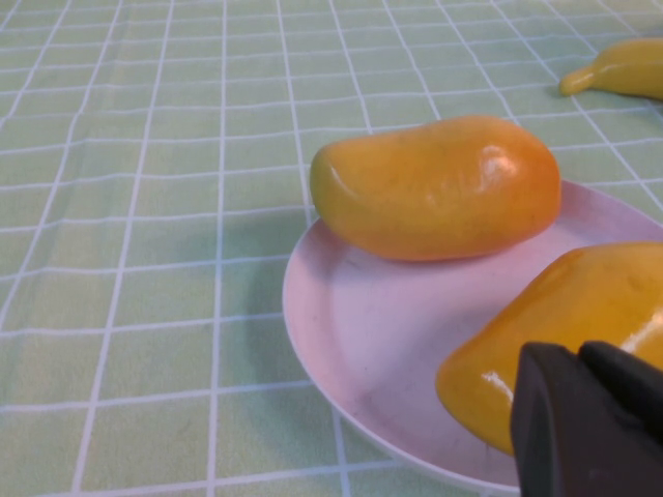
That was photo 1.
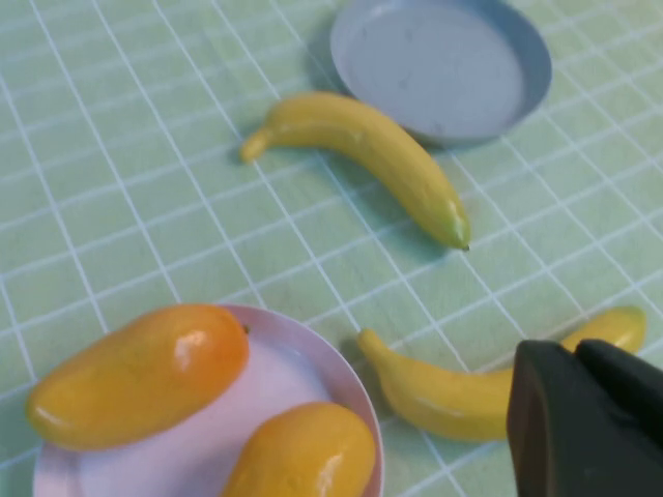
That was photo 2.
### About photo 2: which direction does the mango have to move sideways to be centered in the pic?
right

